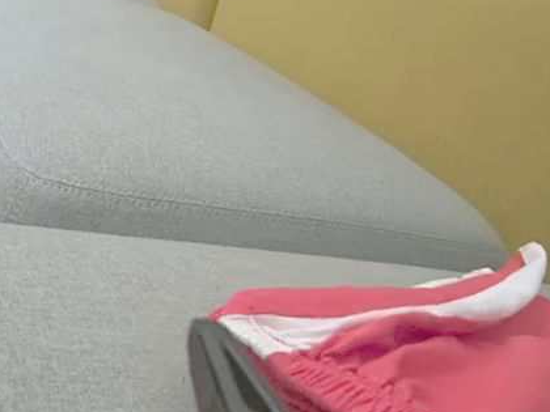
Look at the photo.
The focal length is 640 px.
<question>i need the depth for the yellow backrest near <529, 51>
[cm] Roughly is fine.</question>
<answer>Approximately 86 centimetres.</answer>
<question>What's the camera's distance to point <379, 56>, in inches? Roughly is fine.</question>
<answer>About 42 inches from the camera.</answer>
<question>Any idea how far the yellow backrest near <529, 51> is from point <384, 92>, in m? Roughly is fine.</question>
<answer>That's roughly 0.22 metres.</answer>
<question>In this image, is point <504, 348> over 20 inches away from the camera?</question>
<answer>no</answer>
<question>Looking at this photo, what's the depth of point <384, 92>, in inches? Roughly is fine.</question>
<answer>Roughly 41 inches from the viewpoint.</answer>
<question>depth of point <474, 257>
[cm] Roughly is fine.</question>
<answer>Roughly 72 centimetres.</answer>
